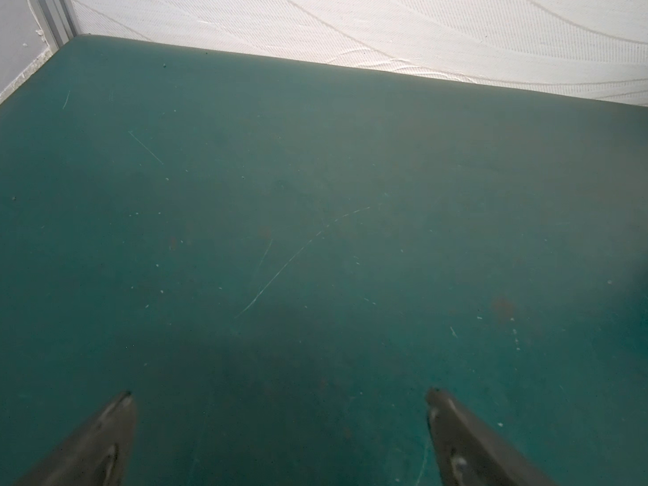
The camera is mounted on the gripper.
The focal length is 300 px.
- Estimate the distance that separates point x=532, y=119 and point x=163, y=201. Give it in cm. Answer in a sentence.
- A straight line from point x=532, y=119 to point x=163, y=201 would be 40.1 cm long.
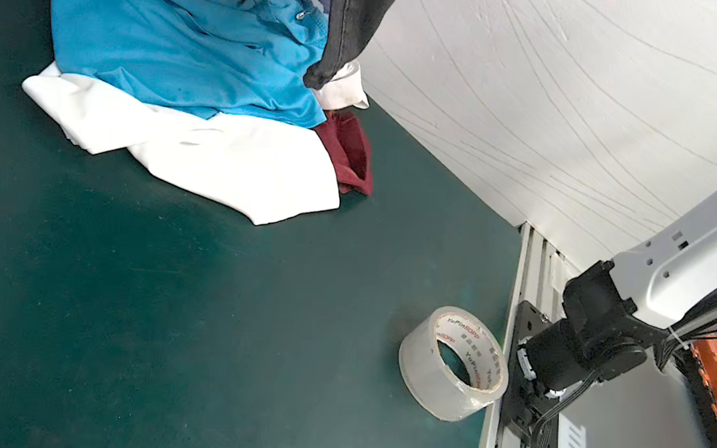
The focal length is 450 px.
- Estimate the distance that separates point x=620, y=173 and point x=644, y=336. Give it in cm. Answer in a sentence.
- A straight line from point x=620, y=173 to point x=644, y=336 would be 34.9 cm long.
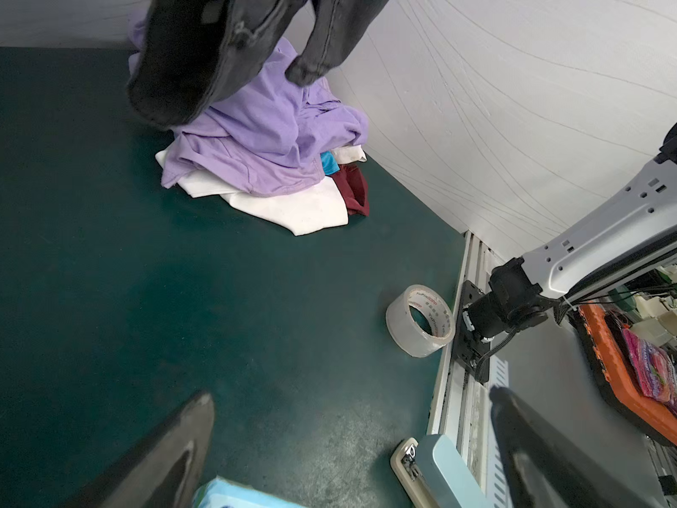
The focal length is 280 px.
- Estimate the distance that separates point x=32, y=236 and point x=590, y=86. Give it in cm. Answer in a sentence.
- A straight line from point x=32, y=236 to point x=590, y=86 would be 86.3 cm long.
